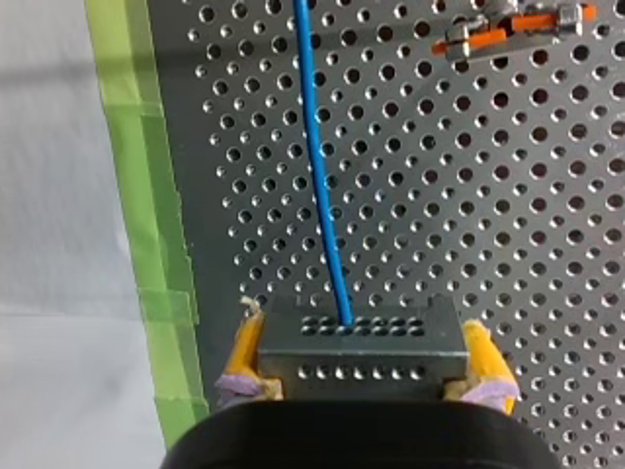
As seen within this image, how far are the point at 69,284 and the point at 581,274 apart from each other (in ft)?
1.166

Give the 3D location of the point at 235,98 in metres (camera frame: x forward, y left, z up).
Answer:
(0.356, 0.045, 0.080)

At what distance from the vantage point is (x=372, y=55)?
0.330m

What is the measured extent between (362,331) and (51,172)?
1.189 feet

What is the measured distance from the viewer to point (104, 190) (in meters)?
0.408

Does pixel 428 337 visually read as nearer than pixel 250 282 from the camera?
Yes

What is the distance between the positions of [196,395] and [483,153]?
275mm

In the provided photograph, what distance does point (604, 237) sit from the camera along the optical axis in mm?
326

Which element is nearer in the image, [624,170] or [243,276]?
[624,170]

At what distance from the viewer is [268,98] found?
0.353 metres

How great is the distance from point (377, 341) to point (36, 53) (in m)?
0.358

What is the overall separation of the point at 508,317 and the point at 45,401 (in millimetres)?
381

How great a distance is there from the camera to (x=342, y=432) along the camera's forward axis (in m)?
0.076

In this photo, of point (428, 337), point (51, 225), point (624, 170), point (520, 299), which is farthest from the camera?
point (51, 225)

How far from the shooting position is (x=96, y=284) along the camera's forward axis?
44.0cm

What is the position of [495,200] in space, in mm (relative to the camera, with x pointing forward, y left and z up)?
(335, -106, 20)

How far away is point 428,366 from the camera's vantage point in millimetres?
107

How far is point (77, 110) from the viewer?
39.2cm

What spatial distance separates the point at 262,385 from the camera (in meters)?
0.110

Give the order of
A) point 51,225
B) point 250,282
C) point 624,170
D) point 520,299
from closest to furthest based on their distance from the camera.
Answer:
point 624,170, point 520,299, point 250,282, point 51,225

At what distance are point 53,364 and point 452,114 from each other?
367mm

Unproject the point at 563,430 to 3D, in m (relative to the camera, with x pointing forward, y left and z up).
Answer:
(0.374, -0.165, -0.129)

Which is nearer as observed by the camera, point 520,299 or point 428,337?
point 428,337
